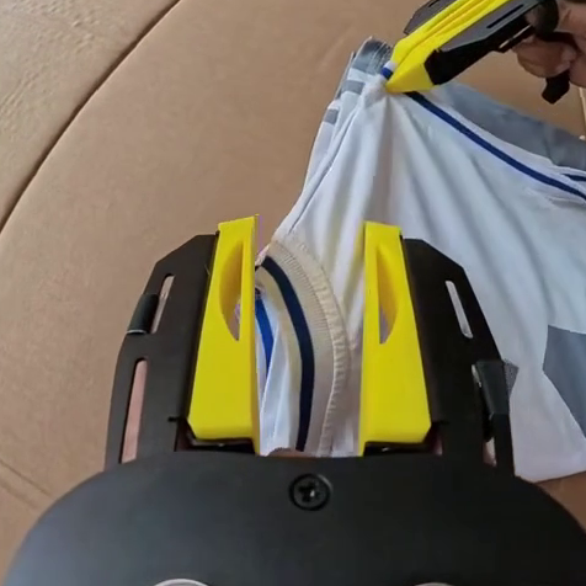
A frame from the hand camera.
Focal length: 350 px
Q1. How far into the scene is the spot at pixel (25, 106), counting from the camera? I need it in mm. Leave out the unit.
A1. 266

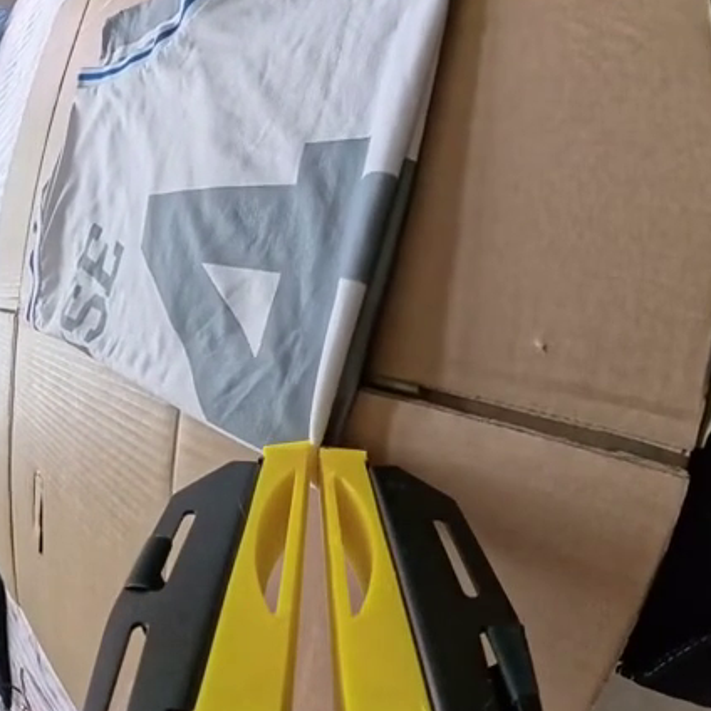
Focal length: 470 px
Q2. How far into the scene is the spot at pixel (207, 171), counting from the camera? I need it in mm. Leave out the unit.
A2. 364

